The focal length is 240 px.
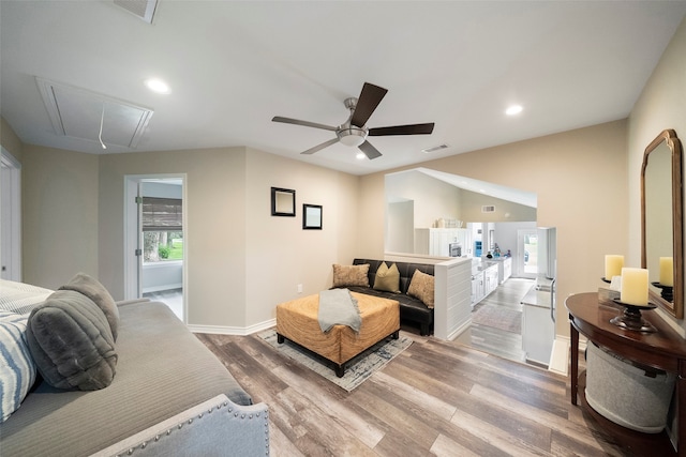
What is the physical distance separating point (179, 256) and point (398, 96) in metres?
6.49

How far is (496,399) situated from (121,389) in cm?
246

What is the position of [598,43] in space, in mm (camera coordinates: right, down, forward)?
(1532, -1111, 1461)

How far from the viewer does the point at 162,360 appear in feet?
4.25

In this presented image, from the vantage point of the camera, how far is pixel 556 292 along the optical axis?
9.18 ft

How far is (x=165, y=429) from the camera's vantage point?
2.85 feet

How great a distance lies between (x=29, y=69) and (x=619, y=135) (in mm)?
4947

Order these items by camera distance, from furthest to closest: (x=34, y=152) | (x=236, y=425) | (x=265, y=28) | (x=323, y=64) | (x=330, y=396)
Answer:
(x=34, y=152)
(x=330, y=396)
(x=323, y=64)
(x=265, y=28)
(x=236, y=425)

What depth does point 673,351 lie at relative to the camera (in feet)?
3.70

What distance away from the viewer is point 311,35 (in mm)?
1386

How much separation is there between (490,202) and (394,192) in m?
3.54

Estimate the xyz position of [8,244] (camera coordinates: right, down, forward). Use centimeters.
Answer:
(-362, 17, 264)

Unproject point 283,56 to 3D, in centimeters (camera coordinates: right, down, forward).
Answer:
(-38, -109, 154)

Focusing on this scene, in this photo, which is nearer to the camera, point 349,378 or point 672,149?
point 672,149

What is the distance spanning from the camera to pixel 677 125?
56.1 inches

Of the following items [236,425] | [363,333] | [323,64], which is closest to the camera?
[236,425]

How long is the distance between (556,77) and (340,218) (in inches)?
132

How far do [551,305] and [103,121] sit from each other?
17.4 ft

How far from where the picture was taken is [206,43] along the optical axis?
1.43 metres

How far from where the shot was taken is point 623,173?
8.11ft

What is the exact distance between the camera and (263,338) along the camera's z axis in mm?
3082

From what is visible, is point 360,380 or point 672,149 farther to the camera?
point 360,380

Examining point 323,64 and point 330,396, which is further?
point 330,396
